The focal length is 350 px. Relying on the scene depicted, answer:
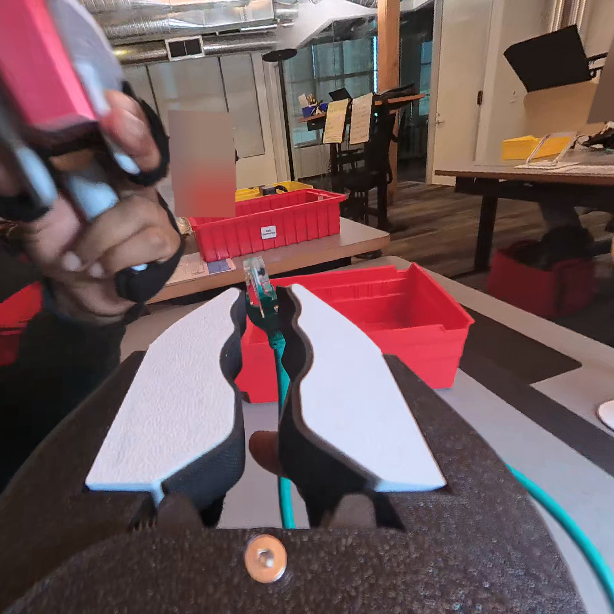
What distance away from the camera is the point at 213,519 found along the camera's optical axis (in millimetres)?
319

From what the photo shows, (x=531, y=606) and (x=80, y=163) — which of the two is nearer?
(x=531, y=606)

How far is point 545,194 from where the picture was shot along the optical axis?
176.6 cm

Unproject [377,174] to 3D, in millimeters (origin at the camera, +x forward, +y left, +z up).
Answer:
(3654, -680, 1329)

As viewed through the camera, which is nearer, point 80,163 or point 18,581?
point 18,581

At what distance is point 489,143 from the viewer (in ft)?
15.823

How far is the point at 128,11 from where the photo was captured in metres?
4.426

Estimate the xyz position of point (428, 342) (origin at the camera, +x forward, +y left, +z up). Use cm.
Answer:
(42.2, -13.8, -4.3)

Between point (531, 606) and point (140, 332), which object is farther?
point (140, 332)

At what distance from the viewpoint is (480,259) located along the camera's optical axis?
2591 millimetres

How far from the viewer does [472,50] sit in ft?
15.670

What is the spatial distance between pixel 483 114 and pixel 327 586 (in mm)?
5732

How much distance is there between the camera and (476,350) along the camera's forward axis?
0.539 metres

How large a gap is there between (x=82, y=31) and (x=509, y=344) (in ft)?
1.930

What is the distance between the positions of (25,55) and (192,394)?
4.39 inches

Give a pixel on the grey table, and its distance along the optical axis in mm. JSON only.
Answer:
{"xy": [523, 439], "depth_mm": 391}

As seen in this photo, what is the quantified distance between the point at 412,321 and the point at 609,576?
1.234ft

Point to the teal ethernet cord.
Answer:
[275, 341]

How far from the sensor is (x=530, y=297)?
1.993 metres
